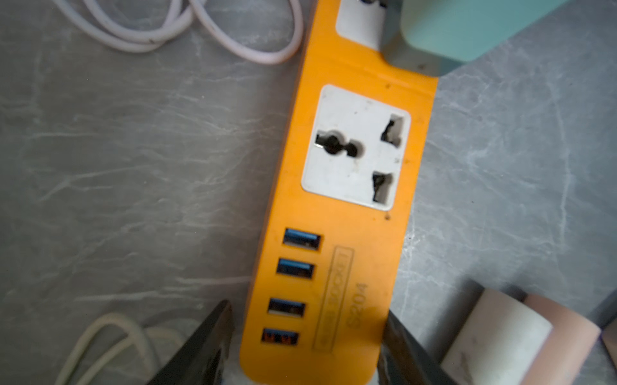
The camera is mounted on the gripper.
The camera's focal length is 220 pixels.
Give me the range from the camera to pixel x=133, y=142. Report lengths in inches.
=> Depth: 3.7 in.
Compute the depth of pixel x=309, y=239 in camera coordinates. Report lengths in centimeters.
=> It's roughly 7.3 cm from the lens.
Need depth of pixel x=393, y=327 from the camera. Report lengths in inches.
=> Pixel x=393, y=327 sits about 3.0 in away.
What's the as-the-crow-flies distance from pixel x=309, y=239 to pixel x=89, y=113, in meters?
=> That's roughly 0.104 m.
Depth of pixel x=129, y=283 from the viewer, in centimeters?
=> It's roughly 9.4 cm from the lens.
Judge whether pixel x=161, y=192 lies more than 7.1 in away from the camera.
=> no
